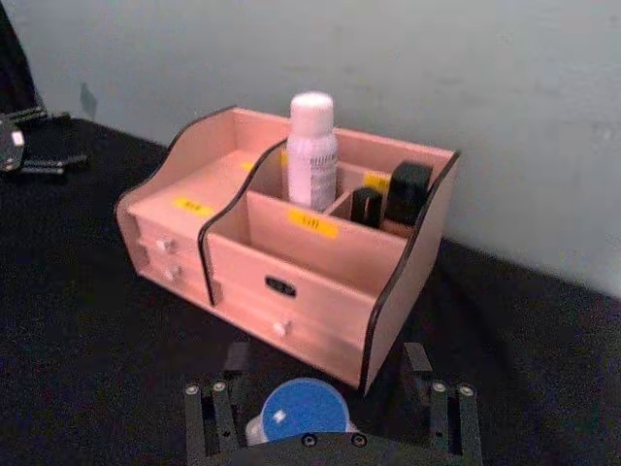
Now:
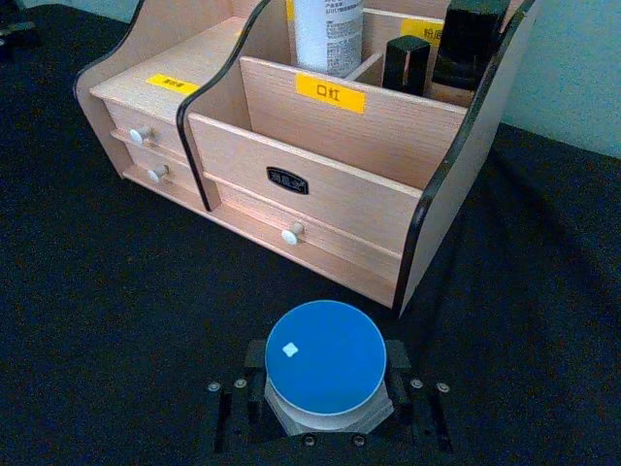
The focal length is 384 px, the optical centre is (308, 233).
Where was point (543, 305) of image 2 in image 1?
[473, 384]
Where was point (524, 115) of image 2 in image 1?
[461, 232]
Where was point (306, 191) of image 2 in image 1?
[294, 294]
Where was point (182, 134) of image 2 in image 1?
[201, 248]
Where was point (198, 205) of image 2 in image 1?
[204, 300]
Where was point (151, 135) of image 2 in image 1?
[172, 244]
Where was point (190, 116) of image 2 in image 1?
[209, 235]
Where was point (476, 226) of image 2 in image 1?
[424, 321]
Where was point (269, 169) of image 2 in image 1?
[267, 277]
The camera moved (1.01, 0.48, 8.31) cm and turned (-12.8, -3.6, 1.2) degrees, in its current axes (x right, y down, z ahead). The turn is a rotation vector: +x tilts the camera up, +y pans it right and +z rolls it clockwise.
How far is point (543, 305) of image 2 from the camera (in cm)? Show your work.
Same point in image 1: (473, 384)
Lens distortion: small
Corrected for the turn = (473, 384) rotated by (12.8, 3.6, -1.2) degrees = (494, 291)
Parallax in x = 494 − 543 = -49 px
Pixels from centre = 494 − 308 = 186 px
Depth = (focal length × move right − pixels from centre × move ahead) ÷ parallax = (384 × 1.01 − 186 × 8.31) ÷ (-49) = (387.84 − 1545.66) ÷ (-49) = -1157.82 ÷ (-49) = 23.6 cm
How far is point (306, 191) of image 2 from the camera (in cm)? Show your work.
Same point in image 1: (294, 294)
Lens distortion: small
Corrected for the turn = (294, 294) rotated by (12.8, 3.6, -1.2) degrees = (319, 208)
Parallax in y = 208 − 191 = 17 px
Pixels from centre = 208 − 233 = -25 px
Depth = (focal length × move down − pixels from centre × move ahead) ÷ parallax = (384 × 0.48 − (-25) × 8.31) ÷ 17 = (184.32 − (-207.75)) ÷ 17 = 392.07 ÷ 17 = 23.1 cm
